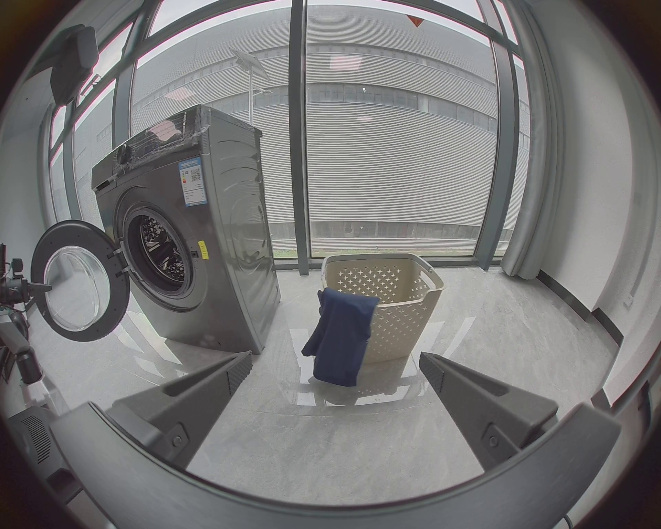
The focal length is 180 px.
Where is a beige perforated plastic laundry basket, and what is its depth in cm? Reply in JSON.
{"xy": [405, 281], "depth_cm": 72.1}
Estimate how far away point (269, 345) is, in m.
0.710
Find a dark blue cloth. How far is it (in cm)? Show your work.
Location: (338, 340)
Endpoints: (314, 329), (366, 344)
Size in pixels = sqrt((366 - 314)^2 + (344 - 329)^2) = 54 px
Real size ≈ 15.4 cm
Depth = focal length * real size / size in pixels = 180 * 15.4 / 54 = 51.3 cm
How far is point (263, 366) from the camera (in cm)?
61.8
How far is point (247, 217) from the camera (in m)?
0.557
